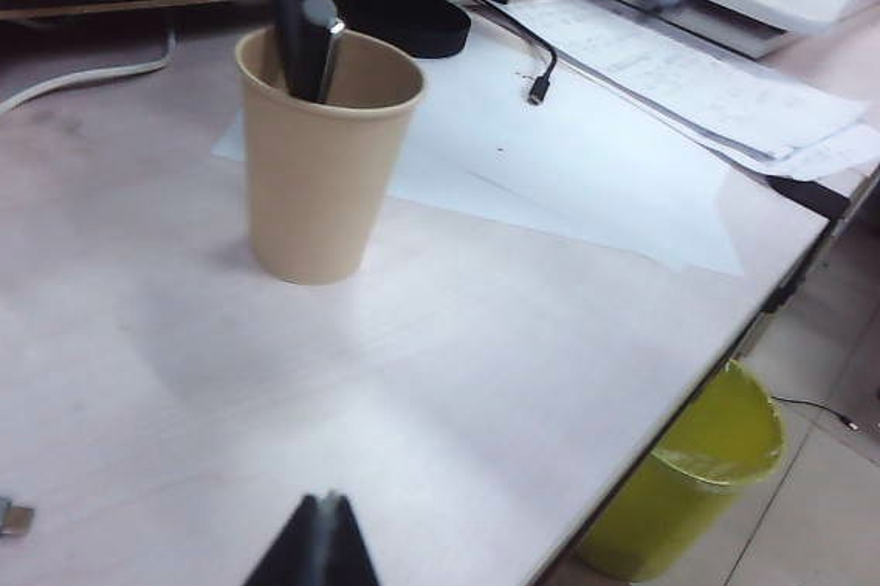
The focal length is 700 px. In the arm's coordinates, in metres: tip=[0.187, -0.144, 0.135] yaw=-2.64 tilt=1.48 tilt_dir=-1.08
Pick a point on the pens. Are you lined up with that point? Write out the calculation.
Pens: pixel (293, 24)
Spot straight below the gripper: below the picture
Offset right in the picture ≈ -0.030 m
Offset up in the picture ≈ 0.190 m
Picture right, in the arm's axes = (cos(yaw), sin(yaw)) = (cos(-2.64), sin(-2.64)) = (-0.877, -0.481)
Picture up, in the arm's axes = (-sin(yaw), cos(yaw)) = (0.481, -0.877)
Move = offset right · picture right + offset up · picture up = -0.030 · (-0.877, -0.481) + 0.190 · (0.481, -0.877) = (0.118, -0.152) m
New position = tip + move = (0.187, -0.144) + (0.118, -0.152) = (0.305, -0.296) m
Distance to move = √(0.118² + (-0.152)²) = 0.192 m
Lined up (within 0.02 m)? 0.192 ≥ 0.02, so no
